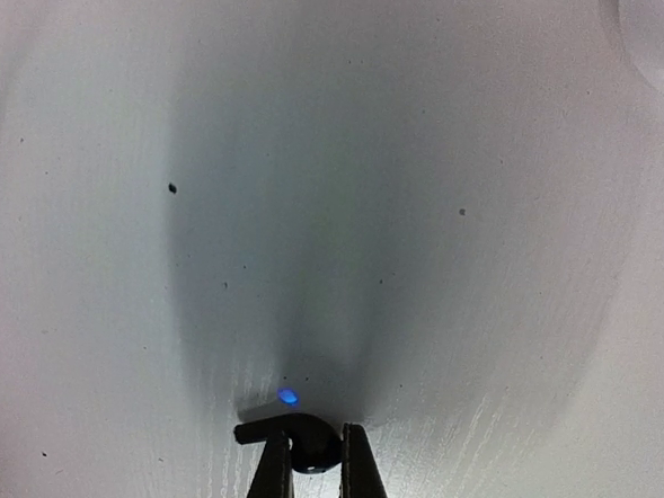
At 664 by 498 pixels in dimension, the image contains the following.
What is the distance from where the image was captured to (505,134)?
0.071 metres

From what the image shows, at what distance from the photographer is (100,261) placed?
3.69 inches

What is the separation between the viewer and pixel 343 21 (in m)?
0.069

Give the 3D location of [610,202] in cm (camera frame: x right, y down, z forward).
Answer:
(6.2, -1.0, 7.1)

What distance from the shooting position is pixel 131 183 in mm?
85

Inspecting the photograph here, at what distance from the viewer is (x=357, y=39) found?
0.228 feet

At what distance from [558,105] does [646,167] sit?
2.7cm

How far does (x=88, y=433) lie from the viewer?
12.0 centimetres

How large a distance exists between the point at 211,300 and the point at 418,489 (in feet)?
0.279

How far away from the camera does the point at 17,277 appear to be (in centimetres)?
10.2

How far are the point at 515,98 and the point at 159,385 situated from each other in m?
0.119

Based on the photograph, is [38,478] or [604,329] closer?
[604,329]

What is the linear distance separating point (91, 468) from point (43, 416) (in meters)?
0.031

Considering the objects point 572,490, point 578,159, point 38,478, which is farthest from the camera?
point 38,478

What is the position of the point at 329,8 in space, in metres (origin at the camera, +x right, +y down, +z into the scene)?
(0.000, -0.048, 0.068)

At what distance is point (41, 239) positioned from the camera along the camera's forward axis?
95mm

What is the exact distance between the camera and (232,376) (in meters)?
0.098

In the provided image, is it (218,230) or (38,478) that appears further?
(38,478)

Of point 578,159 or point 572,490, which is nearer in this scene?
point 578,159

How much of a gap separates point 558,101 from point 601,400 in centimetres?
8.0

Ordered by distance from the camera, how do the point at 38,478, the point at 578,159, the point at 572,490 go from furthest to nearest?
the point at 38,478 → the point at 572,490 → the point at 578,159

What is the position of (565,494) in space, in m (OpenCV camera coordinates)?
(0.081, 0.083, 0.098)
